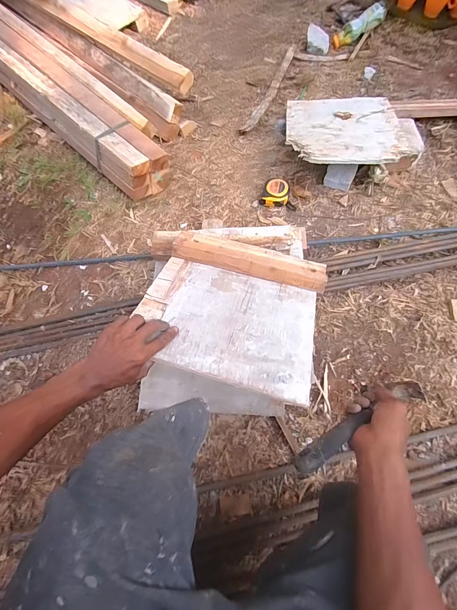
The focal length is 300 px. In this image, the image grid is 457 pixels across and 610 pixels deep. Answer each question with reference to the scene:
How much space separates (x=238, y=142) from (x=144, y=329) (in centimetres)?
77.6

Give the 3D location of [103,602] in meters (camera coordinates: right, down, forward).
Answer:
(-0.094, 0.223, 0.225)

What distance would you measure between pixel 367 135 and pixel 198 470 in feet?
2.95

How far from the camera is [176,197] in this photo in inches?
34.46

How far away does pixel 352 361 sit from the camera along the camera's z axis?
2.253 feet

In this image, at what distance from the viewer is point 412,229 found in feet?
2.62

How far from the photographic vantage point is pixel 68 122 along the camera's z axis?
2.852 ft

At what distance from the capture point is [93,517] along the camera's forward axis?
228 millimetres

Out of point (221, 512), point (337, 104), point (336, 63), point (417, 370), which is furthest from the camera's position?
point (336, 63)

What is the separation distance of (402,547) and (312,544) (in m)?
0.12

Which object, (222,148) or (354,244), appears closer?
(354,244)

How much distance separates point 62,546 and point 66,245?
0.75m

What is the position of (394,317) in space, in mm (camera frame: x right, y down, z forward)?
(394, 30, 712)

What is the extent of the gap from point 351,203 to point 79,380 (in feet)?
2.61

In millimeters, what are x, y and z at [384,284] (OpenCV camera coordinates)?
(383, -50, 735)

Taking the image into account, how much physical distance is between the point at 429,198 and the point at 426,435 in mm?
627

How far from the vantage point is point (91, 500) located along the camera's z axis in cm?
23.1

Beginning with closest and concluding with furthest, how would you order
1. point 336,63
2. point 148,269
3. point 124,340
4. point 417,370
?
point 124,340 → point 417,370 → point 148,269 → point 336,63

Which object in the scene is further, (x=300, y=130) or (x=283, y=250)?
(x=300, y=130)

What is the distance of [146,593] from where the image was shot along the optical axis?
0.23 metres

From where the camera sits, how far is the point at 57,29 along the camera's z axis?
3.513 feet

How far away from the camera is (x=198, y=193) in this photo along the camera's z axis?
88.0 centimetres

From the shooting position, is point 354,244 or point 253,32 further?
point 253,32
